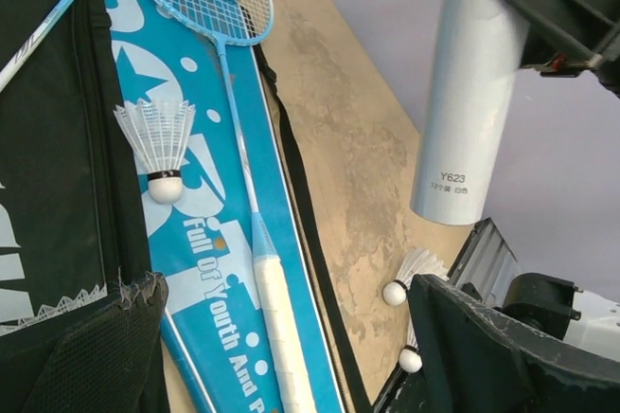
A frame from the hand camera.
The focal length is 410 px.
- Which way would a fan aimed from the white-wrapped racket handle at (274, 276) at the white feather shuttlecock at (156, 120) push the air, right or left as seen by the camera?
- Left.
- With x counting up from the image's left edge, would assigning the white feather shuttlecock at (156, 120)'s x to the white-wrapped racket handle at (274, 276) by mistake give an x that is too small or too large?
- Too small.
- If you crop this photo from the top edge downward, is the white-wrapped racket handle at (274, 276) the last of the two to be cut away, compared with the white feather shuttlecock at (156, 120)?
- Yes.
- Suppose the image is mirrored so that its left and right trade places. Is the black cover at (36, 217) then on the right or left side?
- Right.
